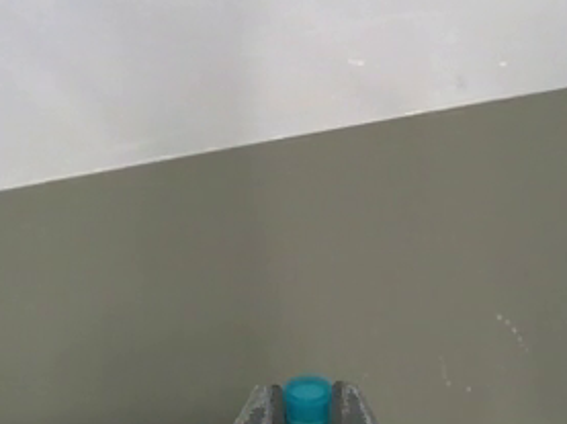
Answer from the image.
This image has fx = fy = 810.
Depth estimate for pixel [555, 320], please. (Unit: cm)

Roughly 47.6 cm.

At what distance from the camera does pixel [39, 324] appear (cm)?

Roughly 54.6 cm.

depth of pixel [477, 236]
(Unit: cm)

Roughly 50.9 cm.

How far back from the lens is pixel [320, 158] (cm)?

Roughly 55.6 cm.

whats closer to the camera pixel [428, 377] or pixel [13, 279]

Pixel [428, 377].

